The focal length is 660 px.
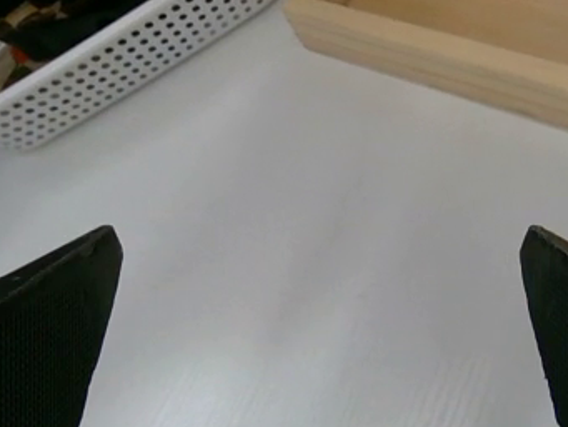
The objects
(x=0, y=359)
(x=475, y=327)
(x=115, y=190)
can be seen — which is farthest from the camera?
(x=115, y=190)

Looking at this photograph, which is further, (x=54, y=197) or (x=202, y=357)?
(x=54, y=197)

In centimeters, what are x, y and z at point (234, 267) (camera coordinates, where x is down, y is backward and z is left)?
(3.6, -44.8, 3.3)

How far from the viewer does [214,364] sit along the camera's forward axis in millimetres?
429

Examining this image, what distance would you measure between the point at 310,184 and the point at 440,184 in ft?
0.293

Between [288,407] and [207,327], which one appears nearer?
[288,407]

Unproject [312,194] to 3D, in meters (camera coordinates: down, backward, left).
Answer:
(-0.013, -0.444, -0.020)

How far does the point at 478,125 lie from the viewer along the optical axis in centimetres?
41.3

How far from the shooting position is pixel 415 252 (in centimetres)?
40.2

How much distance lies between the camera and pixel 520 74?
0.361m

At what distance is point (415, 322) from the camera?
15.24 inches

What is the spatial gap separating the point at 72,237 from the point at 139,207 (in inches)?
2.33

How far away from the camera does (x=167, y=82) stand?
1.745 ft

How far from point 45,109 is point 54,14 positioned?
7.4 cm

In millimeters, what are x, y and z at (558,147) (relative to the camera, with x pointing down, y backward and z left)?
(-40, -388, -169)

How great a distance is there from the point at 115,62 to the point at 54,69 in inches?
1.83

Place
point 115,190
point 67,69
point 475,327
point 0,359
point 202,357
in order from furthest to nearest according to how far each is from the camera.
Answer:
1. point 115,190
2. point 67,69
3. point 202,357
4. point 475,327
5. point 0,359

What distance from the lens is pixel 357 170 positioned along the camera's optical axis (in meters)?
0.437

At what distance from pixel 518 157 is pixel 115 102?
32.8cm

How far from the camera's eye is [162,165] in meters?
0.504

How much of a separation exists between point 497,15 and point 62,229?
0.361 meters

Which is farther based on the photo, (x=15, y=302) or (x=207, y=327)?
(x=207, y=327)

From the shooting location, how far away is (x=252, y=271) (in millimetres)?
442
